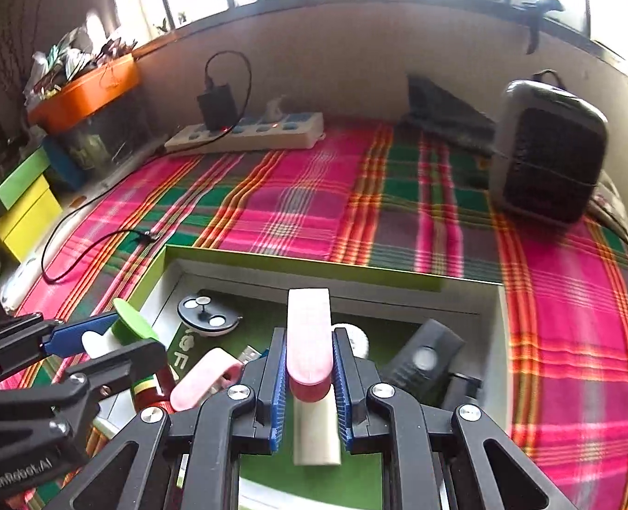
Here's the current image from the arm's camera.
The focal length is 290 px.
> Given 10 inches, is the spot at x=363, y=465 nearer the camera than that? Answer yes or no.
yes
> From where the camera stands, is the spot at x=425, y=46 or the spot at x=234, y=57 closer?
That would be the spot at x=425, y=46.
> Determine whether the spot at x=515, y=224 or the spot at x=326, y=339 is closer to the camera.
That's the spot at x=326, y=339.
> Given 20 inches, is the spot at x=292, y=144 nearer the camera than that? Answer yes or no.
yes
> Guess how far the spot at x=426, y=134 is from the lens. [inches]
Somewhere near 13.9 inches.
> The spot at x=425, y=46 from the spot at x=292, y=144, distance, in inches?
My estimate is 9.3 inches.
